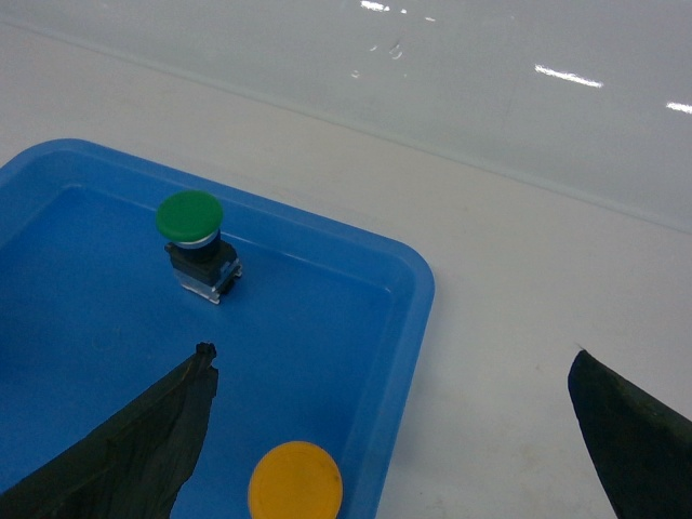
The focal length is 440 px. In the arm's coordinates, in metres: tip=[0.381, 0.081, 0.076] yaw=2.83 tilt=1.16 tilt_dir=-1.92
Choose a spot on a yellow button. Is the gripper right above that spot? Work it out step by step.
Yellow button: pixel (296, 483)
Going straight down, the gripper lands at: (347, 492)
Offset right in the picture ≈ -0.023 m
Offset up in the picture ≈ -0.005 m (measured in the arm's xy plane; from this camera angle, the point appears above the landing spot)
Picture right, in the arm's axes = (cos(yaw), sin(yaw)) = (cos(2.83), sin(2.83)) = (-0.952, 0.307)
Picture up, in the arm's axes = (-sin(yaw), cos(yaw)) = (-0.307, -0.952)
Move = offset right · picture right + offset up · picture up = -0.023 · (-0.952, 0.307) + (-0.005) · (-0.307, -0.952) = (0.023, -0.002) m
Target = tip + move = (0.381, 0.081) + (0.023, -0.002) = (0.404, 0.079) m
Distance to move = √(0.023² + (-0.002)²) = 0.023 m
Lined up (within 0.02 m)? 0.023 ≥ 0.02, so no
